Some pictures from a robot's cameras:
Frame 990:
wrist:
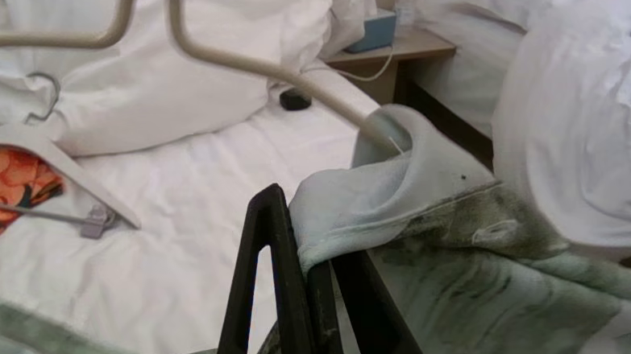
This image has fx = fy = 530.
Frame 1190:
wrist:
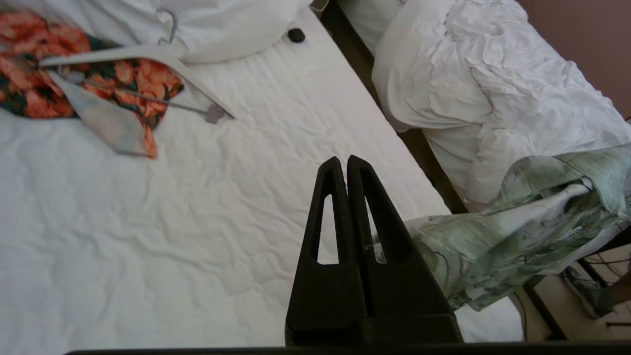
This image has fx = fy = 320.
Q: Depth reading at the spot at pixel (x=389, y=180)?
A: 92.1 cm
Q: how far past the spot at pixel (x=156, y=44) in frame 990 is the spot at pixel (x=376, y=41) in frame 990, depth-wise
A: 73.9 cm
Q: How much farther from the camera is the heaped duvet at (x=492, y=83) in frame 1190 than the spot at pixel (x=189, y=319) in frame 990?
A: 68.6 cm
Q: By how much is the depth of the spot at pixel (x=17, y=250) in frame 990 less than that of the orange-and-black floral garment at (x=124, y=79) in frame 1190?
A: 15.9 cm
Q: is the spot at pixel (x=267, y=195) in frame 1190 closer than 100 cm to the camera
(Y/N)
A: Y
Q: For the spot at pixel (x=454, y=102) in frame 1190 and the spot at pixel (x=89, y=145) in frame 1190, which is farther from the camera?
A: the spot at pixel (x=454, y=102) in frame 1190
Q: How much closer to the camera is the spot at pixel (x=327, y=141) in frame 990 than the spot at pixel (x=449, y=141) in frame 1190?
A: 51.0 cm
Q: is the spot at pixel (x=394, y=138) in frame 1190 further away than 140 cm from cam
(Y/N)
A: N
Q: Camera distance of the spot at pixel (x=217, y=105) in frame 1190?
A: 86.3 cm
